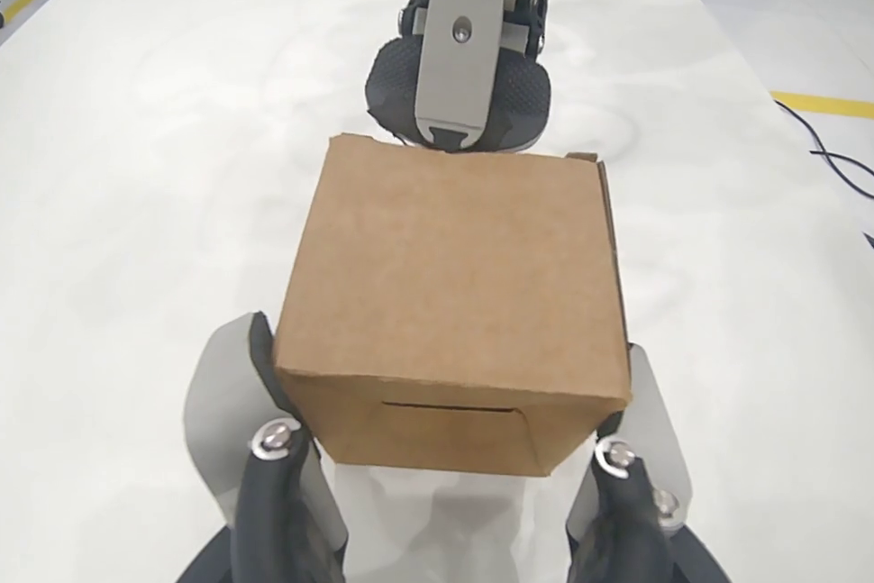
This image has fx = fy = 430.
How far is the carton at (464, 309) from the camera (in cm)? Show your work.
Real span ~ 7.8 cm
Endpoints: (286, 292), (624, 326)
Span in pixels = sqrt((624 - 286)**2 + (326 - 292)**2) = 340 px
Depth = focal length * real span / span in pixels = 430 * 7.8 / 340 = 9.9 cm
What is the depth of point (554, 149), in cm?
26.1
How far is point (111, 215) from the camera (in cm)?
21.4
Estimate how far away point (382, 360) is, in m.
0.090
